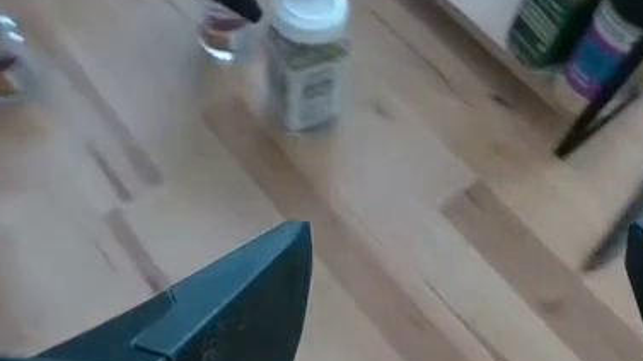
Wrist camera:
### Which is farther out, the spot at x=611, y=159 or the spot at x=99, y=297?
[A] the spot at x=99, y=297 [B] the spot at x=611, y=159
[B] the spot at x=611, y=159

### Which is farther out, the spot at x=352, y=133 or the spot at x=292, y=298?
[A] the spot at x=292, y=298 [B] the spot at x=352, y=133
[B] the spot at x=352, y=133

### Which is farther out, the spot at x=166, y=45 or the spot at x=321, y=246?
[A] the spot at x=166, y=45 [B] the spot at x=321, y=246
[A] the spot at x=166, y=45

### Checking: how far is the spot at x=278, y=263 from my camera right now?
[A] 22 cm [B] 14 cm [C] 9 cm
[C] 9 cm

